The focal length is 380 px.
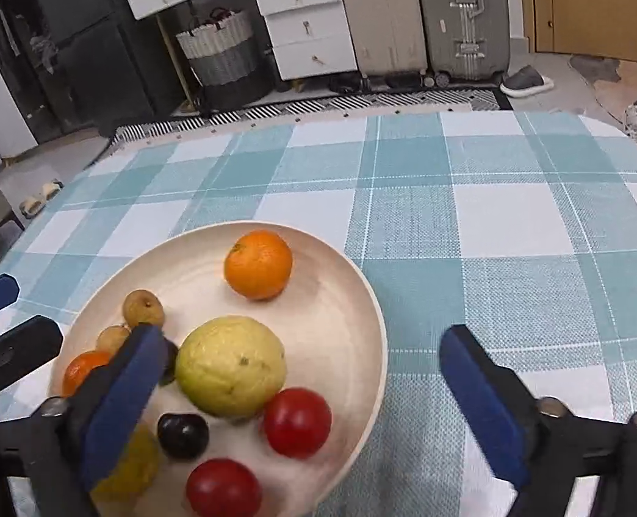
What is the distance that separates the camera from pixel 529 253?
0.204m

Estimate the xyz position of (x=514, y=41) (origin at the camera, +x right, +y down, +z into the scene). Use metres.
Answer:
(1.034, -1.097, 1.506)

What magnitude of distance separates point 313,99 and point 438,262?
1.482 metres

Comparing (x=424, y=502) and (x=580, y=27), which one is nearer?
(x=424, y=502)

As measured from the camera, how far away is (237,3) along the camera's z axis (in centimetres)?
159.3

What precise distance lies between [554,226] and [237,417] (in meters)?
0.221

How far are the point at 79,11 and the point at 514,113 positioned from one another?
2.042 m

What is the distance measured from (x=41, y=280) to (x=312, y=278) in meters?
0.284

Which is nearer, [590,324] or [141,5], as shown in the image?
[590,324]

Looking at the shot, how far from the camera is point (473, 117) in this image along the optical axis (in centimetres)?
32.4

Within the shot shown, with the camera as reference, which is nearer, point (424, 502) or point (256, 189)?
point (424, 502)

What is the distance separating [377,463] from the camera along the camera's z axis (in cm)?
14.8

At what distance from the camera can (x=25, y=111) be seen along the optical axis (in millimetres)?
1934

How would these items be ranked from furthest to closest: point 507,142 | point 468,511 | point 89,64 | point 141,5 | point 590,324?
point 89,64, point 141,5, point 507,142, point 590,324, point 468,511

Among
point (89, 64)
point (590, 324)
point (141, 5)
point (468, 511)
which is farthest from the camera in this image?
point (89, 64)

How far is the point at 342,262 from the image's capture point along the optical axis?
19.9 cm

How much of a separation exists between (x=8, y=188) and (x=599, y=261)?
3072 millimetres

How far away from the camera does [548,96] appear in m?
1.186

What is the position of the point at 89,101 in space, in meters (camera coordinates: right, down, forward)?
(-1.319, -0.889, 1.725)

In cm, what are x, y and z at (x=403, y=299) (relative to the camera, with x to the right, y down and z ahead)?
(4.7, 2.3, 20.6)

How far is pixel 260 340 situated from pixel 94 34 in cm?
203.5

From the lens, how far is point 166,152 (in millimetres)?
422

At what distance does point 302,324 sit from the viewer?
0.203 m
